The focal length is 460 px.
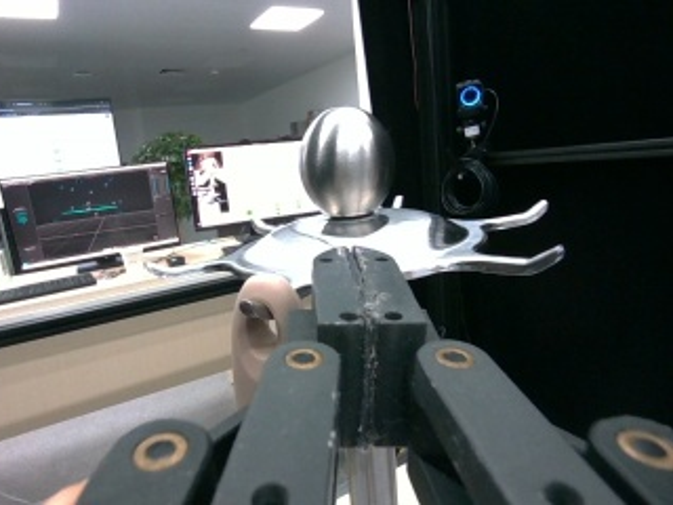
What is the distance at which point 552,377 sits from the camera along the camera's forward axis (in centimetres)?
129.7

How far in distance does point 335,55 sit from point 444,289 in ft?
12.47

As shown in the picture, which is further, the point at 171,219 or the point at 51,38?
the point at 51,38

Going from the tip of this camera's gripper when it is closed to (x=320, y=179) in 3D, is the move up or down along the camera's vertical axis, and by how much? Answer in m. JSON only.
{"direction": "up", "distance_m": 0.031}

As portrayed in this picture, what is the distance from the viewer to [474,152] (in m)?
1.30

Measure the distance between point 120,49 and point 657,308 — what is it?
4044 mm

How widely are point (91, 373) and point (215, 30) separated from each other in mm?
3195

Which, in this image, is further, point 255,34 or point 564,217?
point 255,34

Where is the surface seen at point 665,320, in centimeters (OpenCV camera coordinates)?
(73.1, 15.2, 105.0)

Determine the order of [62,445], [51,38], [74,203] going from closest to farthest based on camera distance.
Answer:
1. [74,203]
2. [62,445]
3. [51,38]

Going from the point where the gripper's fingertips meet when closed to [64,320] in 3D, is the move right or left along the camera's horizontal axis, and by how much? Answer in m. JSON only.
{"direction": "left", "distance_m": 0.578}

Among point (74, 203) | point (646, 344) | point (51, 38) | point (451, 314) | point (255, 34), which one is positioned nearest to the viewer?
point (646, 344)

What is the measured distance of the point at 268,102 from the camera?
18.080ft

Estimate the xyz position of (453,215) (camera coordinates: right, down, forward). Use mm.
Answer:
(337, -107, 1348)

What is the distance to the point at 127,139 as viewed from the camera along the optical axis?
15.997ft

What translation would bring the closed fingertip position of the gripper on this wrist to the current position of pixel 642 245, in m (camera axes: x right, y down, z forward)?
(0.683, -0.024, 0.945)

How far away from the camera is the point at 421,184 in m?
1.41

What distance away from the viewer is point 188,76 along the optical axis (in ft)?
14.82

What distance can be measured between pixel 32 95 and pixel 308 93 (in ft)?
8.65

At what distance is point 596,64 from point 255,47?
3675mm

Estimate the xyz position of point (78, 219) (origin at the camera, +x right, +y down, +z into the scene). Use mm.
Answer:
(-940, -119, 1611)

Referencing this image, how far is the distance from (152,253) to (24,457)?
92.6cm

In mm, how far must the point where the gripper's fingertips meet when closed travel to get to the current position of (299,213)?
1852

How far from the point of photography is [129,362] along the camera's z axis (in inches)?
56.95

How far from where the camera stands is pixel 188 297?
106.1 centimetres

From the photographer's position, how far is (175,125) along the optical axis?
523.7cm

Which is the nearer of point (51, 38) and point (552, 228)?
point (552, 228)
